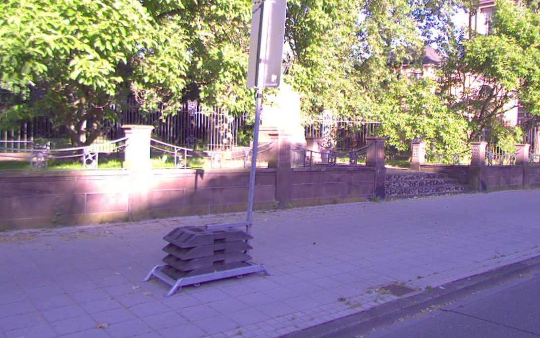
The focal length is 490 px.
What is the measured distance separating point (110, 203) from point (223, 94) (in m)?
2.42

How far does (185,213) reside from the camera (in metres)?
8.63

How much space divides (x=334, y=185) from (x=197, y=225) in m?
4.03

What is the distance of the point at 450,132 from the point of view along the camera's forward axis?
1784 centimetres

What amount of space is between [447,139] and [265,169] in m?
10.6

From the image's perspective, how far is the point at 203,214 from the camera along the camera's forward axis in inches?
343

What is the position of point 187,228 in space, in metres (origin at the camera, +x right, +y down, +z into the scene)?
(-1.21, 0.84, 7.41)

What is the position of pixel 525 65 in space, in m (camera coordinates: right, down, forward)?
(8.76, -3.41, 16.24)

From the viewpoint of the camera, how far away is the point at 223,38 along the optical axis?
8734mm

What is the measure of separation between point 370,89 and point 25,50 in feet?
109

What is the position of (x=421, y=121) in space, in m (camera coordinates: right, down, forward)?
(5.89, -1.75, 18.74)

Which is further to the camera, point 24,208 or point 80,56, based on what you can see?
point 24,208

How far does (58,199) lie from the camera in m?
7.35

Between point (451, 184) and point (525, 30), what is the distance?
7.48 m

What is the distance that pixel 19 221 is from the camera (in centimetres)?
708

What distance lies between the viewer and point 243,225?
25.5 ft

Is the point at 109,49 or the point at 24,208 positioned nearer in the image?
the point at 109,49

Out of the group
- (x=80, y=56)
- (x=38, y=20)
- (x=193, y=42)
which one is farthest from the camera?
(x=193, y=42)

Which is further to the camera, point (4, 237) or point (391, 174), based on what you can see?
point (391, 174)

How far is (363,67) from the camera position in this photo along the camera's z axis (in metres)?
38.9

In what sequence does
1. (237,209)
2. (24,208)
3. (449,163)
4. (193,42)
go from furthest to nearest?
1. (449,163)
2. (193,42)
3. (237,209)
4. (24,208)

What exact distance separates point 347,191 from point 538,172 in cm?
979

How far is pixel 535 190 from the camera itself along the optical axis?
15.2 m
